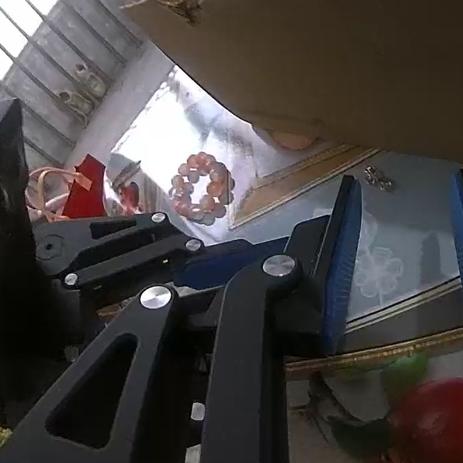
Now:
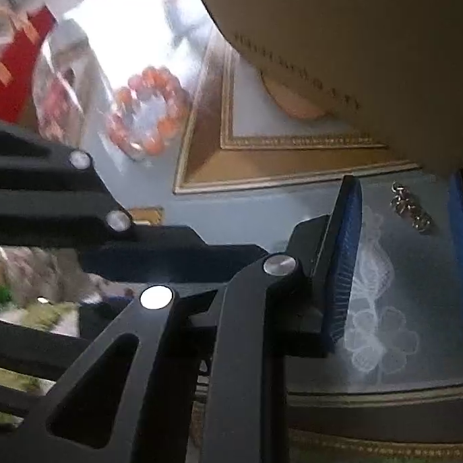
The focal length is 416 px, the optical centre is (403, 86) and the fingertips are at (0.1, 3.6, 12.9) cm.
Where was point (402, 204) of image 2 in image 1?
[372, 178]
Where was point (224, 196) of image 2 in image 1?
[264, 216]
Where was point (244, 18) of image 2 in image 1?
[248, 99]
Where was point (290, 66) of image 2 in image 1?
[289, 117]
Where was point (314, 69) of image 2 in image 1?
[306, 114]
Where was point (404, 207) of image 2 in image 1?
[374, 179]
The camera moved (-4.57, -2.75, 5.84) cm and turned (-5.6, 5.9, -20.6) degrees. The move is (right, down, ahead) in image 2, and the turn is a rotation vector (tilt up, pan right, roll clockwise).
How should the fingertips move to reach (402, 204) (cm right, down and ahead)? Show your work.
Same point in image 1: (372, 178)
Lens distortion: small
Without the rotation = (372, 178) rotated by (5.6, -5.9, 20.6) degrees = (307, 114)
Disparity in x = 307 - 402 = -95 px
Pixels from centre = 307 - 403 = -96 px
Depth = (focal length × move right - pixels from centre × move ahead) / disparity = (416 × (-4.57) - (-96) × 5.84) / (-95) = (-1901.12 - (-560.64)) / (-95) = -1340.48 / (-95) = 14.1 cm
Right of the camera = (x - centre x) × depth / focal length = (402 - 403) × 14.1 / 416 = 0.0 cm
Down from the camera = (y - centre y) × depth / focal length = (204 - 86) × 14.1 / 416 = 4.0 cm
From the fingertips = (right, down, depth) - fingertips = (0.0, 4.0, 14.1) - (0.1, 3.6, 12.9) = (-0.1, 0.4, 1.2) cm
Between the fingers? maybe
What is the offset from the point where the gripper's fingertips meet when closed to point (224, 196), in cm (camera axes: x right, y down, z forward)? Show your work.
Same point in image 1: (264, 216)
Lens distortion: noticeable, but triangulation still works here
Without the rotation = (264, 216) rotated by (5.6, -5.9, 20.6) degrees = (187, 112)
Disparity in y = 112 - 196 = -84 px
Pixels from centre = 112 - 86 = 26 px
Depth = (focal length × move down - pixels from centre × move ahead) / disparity = (416 × (-2.75) - 26 × 5.84) / (-84) = (-1144 - 151.84) / (-84) = -1295.84 / (-84) = 15.4 cm
Right of the camera ≈ -7.3 cm
Down from the camera ≈ 4.5 cm
From the fingertips = (right, down, depth) - fingertips = (-7.3, 4.5, 15.4) - (0.1, 3.6, 12.9) = (-7.4, 0.9, 2.5) cm
Between the fingers? no
